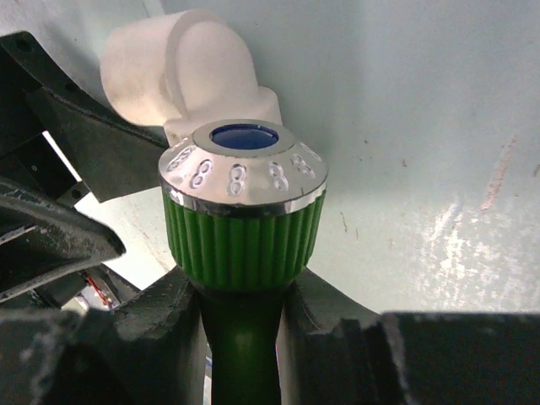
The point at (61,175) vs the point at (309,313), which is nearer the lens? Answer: point at (309,313)
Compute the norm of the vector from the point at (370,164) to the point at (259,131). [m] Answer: 0.043
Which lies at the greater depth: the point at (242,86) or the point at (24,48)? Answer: point at (24,48)
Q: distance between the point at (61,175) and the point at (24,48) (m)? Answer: 0.070
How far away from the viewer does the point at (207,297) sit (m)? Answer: 0.090
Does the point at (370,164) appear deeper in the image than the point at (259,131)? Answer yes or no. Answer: Yes.
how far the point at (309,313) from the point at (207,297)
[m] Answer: 0.028
